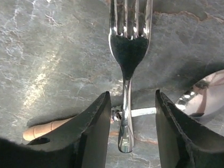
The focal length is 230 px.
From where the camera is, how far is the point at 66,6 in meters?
0.12

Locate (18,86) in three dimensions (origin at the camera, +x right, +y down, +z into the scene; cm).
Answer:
(-6.2, 0.1, 16.2)

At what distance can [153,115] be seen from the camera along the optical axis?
18.3 centimetres

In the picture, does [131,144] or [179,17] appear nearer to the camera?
[179,17]

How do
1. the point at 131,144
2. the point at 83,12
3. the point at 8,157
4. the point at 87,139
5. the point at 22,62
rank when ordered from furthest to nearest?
the point at 131,144, the point at 22,62, the point at 83,12, the point at 87,139, the point at 8,157

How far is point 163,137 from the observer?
114mm

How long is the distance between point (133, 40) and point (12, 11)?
65 mm

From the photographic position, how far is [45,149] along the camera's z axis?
0.214 feet

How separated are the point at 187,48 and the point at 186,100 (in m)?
0.04

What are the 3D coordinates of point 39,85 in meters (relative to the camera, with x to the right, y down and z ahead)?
(-0.048, 0.001, 0.161)

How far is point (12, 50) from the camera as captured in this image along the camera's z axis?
14.1 centimetres

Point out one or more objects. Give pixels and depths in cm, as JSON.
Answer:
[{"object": "fork", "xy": [129, 46], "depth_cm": 13.0}]

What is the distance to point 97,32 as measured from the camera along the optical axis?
130 mm

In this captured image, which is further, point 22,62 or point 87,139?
point 22,62

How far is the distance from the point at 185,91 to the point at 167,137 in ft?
0.23

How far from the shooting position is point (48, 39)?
0.13 m

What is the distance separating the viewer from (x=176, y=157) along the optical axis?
79 millimetres

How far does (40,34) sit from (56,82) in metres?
0.04
